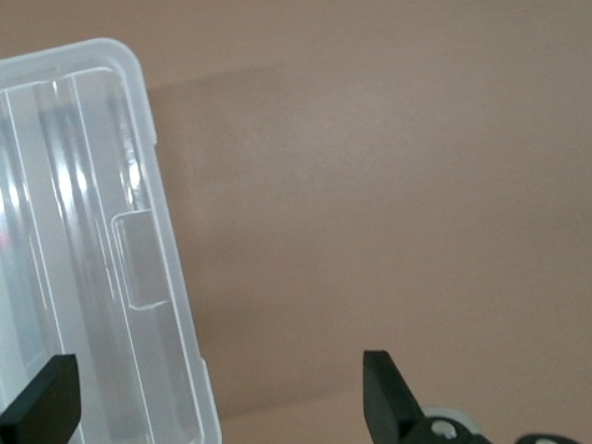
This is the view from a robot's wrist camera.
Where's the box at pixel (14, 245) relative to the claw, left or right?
Left.

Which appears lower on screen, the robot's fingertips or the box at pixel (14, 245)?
The robot's fingertips.

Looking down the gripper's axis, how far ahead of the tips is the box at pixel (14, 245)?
28.9 centimeters.

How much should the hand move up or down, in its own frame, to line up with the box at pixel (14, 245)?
3.0 centimeters down.

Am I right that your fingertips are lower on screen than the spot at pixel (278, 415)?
No.

